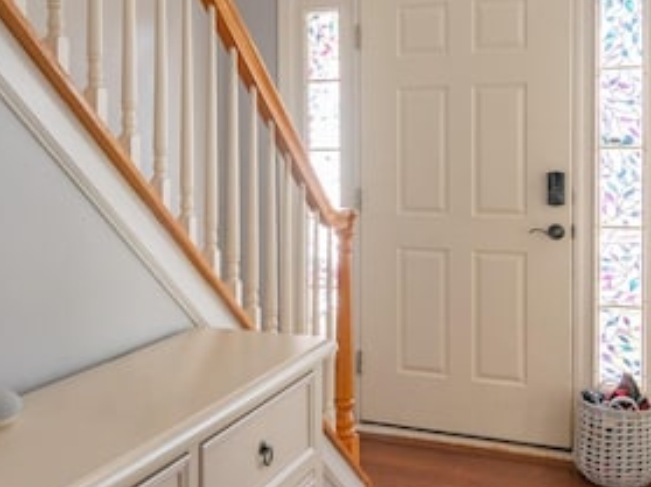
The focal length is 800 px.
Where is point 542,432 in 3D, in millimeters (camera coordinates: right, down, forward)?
(890, 777, 3515)

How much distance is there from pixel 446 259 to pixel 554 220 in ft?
1.56

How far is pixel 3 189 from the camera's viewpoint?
1247 mm

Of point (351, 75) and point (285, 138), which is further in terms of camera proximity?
point (351, 75)

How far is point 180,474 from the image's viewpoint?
3.93 ft

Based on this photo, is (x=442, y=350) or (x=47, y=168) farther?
(x=442, y=350)

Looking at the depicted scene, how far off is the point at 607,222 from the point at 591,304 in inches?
13.4

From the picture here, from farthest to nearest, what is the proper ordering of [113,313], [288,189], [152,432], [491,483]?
1. [491,483]
2. [288,189]
3. [113,313]
4. [152,432]

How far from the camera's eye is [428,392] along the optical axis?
3656 millimetres

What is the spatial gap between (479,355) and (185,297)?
207 centimetres

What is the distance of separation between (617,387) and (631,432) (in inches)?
8.7

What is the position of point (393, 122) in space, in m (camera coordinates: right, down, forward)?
(0.29, -0.54, 3.57)

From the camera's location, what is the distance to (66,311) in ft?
4.64

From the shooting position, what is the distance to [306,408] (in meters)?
1.68

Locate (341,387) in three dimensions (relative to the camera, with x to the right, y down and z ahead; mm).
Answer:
(44, 454, 2603)

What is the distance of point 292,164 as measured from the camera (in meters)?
2.34

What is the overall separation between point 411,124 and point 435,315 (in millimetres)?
848

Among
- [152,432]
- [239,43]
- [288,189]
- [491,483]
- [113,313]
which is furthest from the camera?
[491,483]

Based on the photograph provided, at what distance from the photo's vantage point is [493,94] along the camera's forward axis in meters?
3.42

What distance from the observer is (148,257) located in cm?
163

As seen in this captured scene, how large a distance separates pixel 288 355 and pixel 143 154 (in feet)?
5.40

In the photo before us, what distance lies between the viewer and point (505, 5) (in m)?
3.35

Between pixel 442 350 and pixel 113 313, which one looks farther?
pixel 442 350
